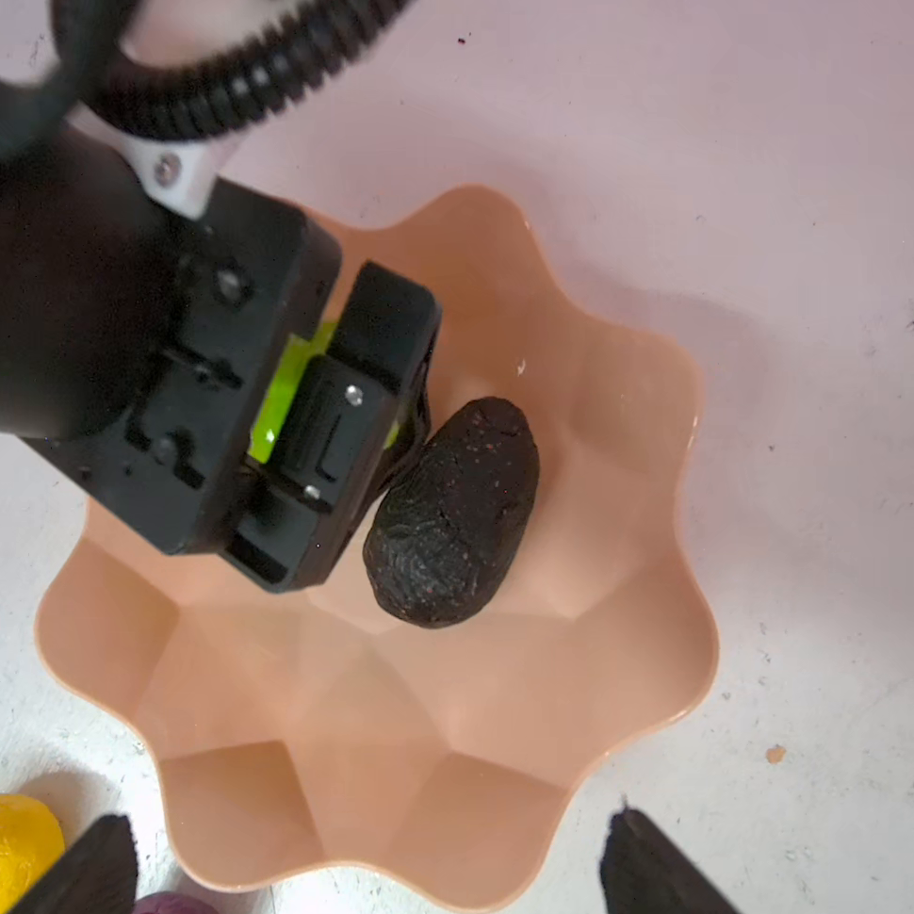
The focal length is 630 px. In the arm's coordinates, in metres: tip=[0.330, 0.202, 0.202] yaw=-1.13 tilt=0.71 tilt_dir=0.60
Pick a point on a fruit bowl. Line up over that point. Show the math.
Fruit bowl: at (352, 738)
Going straight down, the gripper lands at: (423, 720)
Offset right in the picture ≈ -0.028 m
Offset up in the picture ≈ -0.006 m
Picture right, in the arm's axes = (cos(yaw), sin(yaw)) = (cos(-1.13), sin(-1.13)) = (0.427, -0.904)
Picture up, in the arm's axes = (-sin(yaw), cos(yaw)) = (0.904, 0.427)
Move = offset right * picture right + offset up * picture up = -0.028 * (0.427, -0.904) + (-0.006) * (0.904, 0.427) = (-0.017, 0.023) m
Target = tip + move = (0.330, 0.202) + (-0.017, 0.023) = (0.313, 0.225) m
Length of the move = sqrt((-0.017)^2 + 0.023^2) = 0.029 m
Lined up already (within 0.02 m)? 0.029 >= 0.02, so no
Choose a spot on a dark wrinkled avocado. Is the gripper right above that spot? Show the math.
Dark wrinkled avocado: at (452, 514)
Going straight down, the gripper lands at: (423, 720)
Offset right in the picture ≈ 0.014 m
Offset up in the picture ≈ 0.071 m
Picture right, in the arm's axes = (cos(yaw), sin(yaw)) = (cos(-1.13), sin(-1.13)) = (0.427, -0.904)
Picture up, in the arm's axes = (-sin(yaw), cos(yaw)) = (0.904, 0.427)
Move = offset right * picture right + offset up * picture up = 0.014 * (0.427, -0.904) + 0.071 * (0.904, 0.427) = (0.070, 0.018) m
Target = tip + move = (0.330, 0.202) + (0.070, 0.018) = (0.400, 0.220) m
Length of the move = sqrt(0.070^2 + 0.018^2) = 0.072 m
Lined up (within 0.02 m)? 0.072 >= 0.02, so no
